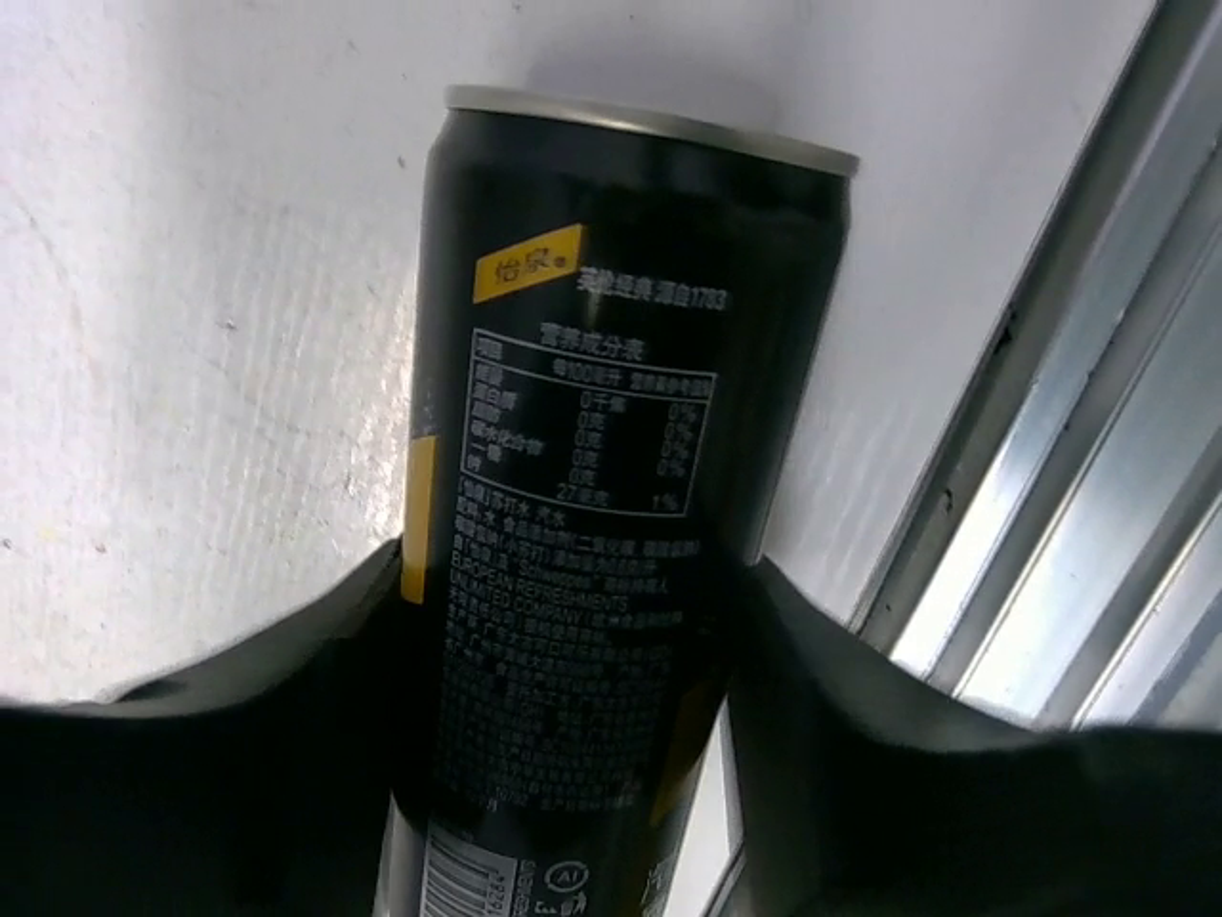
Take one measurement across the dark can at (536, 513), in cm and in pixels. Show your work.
Physical size ≈ 5.0 cm
Edges: (409, 494), (758, 548)
Size in pixels = √((758 - 409)² + (548 - 494)²) = 353 px
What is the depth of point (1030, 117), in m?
0.125
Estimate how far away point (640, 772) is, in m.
0.102
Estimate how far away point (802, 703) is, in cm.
7.1
